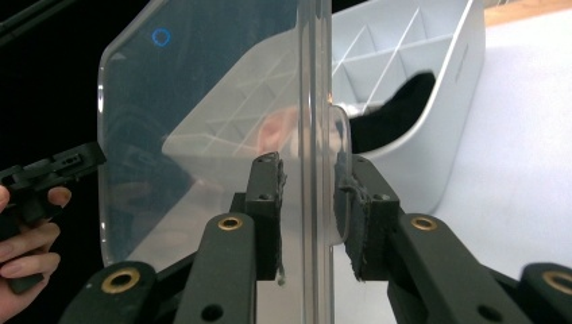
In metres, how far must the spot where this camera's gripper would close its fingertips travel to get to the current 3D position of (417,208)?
0.11

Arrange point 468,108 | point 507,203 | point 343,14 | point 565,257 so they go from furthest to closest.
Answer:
point 343,14
point 468,108
point 507,203
point 565,257

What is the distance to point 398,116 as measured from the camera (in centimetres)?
17.9

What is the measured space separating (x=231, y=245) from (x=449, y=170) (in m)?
0.20

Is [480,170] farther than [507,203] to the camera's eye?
Yes

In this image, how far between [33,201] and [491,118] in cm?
42.3

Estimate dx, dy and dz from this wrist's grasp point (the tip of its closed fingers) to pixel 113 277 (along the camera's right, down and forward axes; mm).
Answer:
(-42, 16, -55)

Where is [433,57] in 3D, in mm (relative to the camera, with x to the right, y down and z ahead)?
(130, -91, 254)

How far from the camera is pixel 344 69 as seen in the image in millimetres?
312

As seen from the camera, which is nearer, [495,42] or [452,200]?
[452,200]

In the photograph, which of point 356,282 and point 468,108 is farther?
point 468,108

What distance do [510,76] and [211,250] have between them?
295 mm

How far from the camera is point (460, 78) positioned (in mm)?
209

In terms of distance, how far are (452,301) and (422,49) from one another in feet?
0.84

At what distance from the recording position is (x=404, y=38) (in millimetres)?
278

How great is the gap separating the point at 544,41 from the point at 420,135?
0.20 metres

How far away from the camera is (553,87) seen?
0.22m

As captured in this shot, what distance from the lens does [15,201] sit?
283mm

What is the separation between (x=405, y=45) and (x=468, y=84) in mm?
75

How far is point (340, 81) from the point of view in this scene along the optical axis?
0.31 meters

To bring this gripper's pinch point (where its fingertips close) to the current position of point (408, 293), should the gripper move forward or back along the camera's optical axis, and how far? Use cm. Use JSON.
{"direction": "back", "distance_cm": 4.4}

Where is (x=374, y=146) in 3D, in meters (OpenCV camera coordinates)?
(0.053, -0.009, 0.175)

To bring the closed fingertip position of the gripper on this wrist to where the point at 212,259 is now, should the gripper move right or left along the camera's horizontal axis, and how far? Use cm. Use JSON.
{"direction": "left", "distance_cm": 2.3}

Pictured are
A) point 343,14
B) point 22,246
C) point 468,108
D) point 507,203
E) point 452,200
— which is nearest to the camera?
point 507,203

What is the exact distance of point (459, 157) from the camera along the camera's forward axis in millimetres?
220

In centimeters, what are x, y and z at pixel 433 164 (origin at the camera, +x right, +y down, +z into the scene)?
(9.3, 0.1, 18.3)

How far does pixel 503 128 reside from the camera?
0.22m
